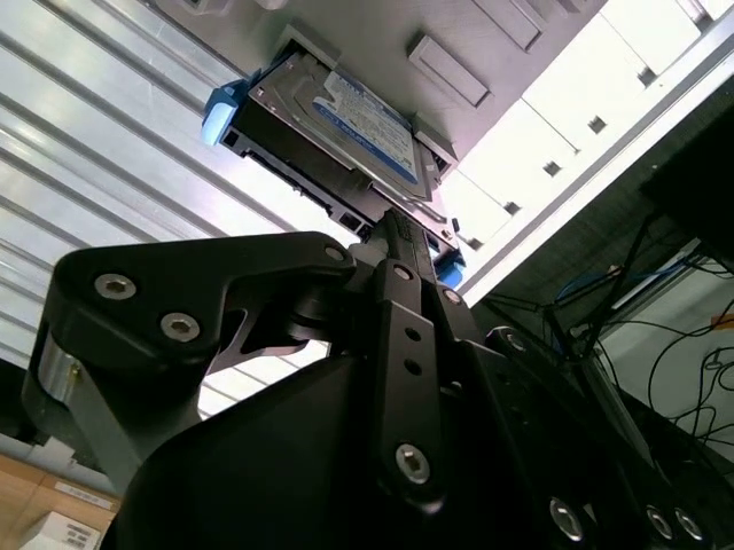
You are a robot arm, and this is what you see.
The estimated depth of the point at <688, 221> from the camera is 1042mm.
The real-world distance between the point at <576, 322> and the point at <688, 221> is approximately 443mm.
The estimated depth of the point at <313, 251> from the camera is 111mm.
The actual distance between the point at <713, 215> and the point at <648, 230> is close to 225mm.
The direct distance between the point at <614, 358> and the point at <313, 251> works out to 1441mm.
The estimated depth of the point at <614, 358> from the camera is 1320mm.
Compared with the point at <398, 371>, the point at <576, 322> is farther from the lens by 1294mm.
